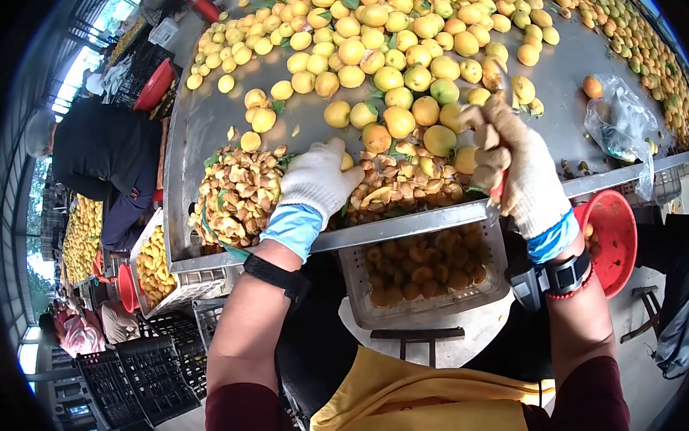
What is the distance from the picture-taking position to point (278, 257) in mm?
263

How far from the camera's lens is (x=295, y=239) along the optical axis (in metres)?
0.267

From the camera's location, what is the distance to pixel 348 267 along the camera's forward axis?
0.517m

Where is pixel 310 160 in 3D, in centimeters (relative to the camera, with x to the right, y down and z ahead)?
(-4.6, -7.4, 31.3)

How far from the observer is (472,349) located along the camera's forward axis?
65.7 cm

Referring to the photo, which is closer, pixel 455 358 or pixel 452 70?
pixel 452 70

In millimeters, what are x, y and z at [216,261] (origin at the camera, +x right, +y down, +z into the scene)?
(-256, 90, 420)

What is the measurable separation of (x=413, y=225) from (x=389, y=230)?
3.2cm

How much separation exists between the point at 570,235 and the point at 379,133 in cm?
29.5

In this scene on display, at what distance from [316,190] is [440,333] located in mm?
673

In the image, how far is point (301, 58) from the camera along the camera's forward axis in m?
0.428

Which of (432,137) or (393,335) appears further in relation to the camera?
(393,335)

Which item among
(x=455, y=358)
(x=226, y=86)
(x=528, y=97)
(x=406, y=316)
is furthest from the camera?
(x=455, y=358)

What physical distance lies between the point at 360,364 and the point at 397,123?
1.288ft

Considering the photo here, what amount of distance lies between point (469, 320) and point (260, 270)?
72.6 cm

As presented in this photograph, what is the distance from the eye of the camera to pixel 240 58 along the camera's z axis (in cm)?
51.3

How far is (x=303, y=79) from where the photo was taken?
1.375ft

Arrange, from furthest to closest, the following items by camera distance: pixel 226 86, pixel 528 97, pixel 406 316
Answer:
1. pixel 226 86
2. pixel 406 316
3. pixel 528 97

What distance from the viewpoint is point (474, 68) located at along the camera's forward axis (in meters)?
0.315

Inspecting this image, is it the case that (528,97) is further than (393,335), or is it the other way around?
(393,335)

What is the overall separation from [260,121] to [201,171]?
23.2cm

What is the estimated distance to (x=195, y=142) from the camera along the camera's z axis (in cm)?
55.8

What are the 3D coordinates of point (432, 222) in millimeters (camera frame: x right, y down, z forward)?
(115, 9, 301)
